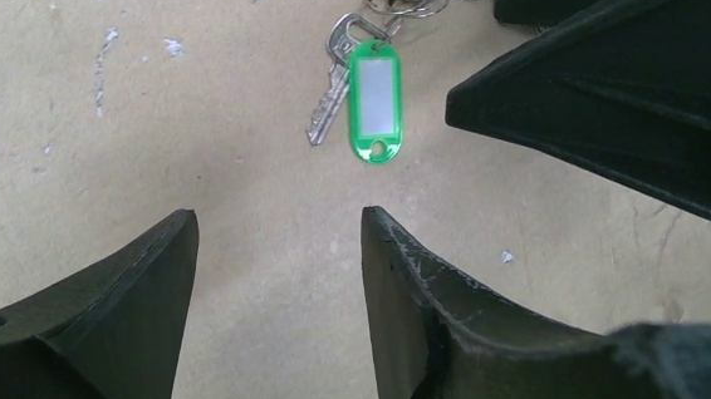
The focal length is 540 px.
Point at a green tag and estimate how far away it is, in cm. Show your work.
Pixel: (376, 92)
Opposite edges: (373, 40), (377, 163)
Size in the image = √((377 - 373)² + (163 - 40)²) = 123 px
Physical size ≈ 4.9 cm
Depth = focal length × physical size / size in the image = 540 × 4.9 / 123 = 21.5 cm
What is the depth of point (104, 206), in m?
0.181
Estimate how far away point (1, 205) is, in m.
0.170
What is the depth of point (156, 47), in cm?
18.7
